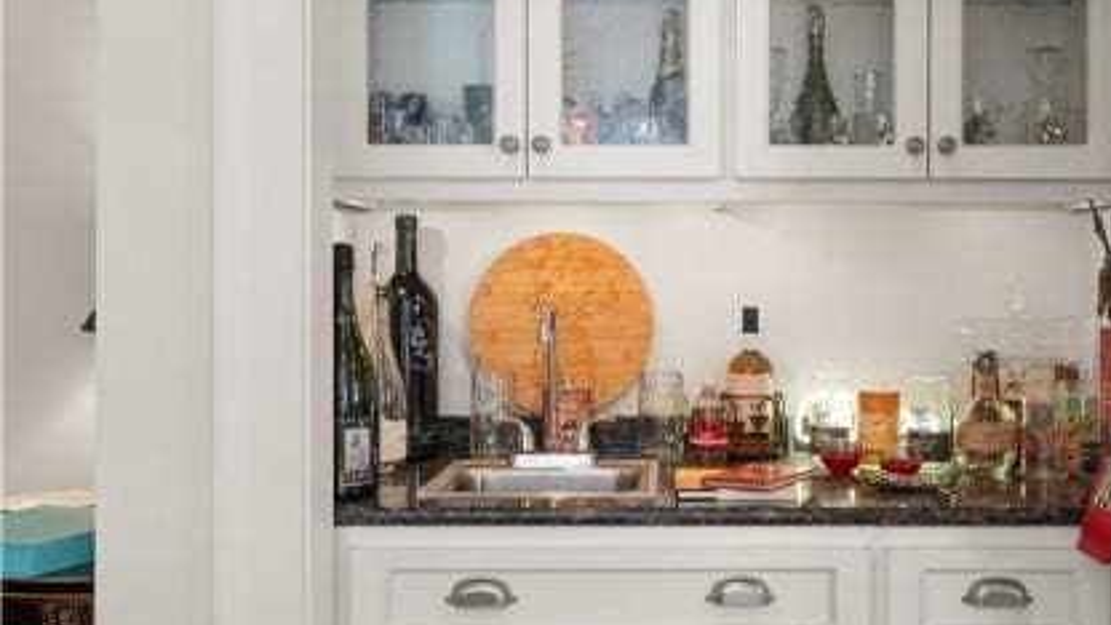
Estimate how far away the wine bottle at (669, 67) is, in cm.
271.1
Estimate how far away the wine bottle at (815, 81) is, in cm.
271.3
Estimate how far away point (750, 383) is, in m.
2.889
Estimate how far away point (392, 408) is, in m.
2.723
